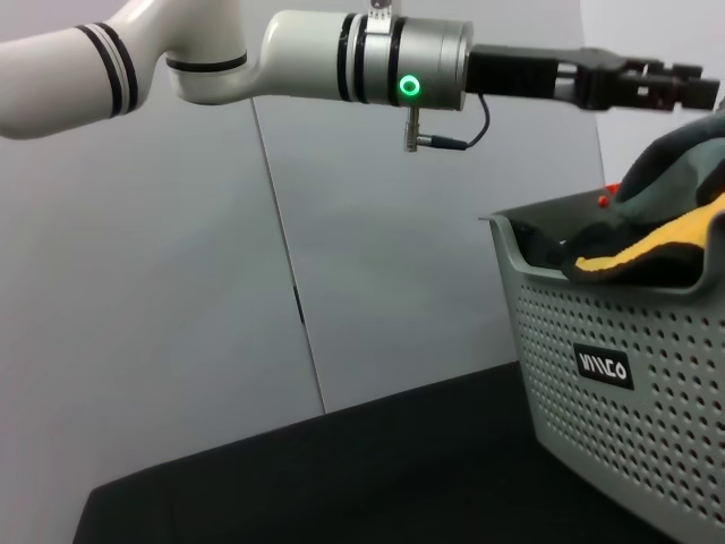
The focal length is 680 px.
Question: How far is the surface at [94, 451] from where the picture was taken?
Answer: 698 mm

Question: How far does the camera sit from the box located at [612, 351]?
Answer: 392 mm

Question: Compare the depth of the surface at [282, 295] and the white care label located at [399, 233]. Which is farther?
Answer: not found

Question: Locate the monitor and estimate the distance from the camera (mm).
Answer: not in frame

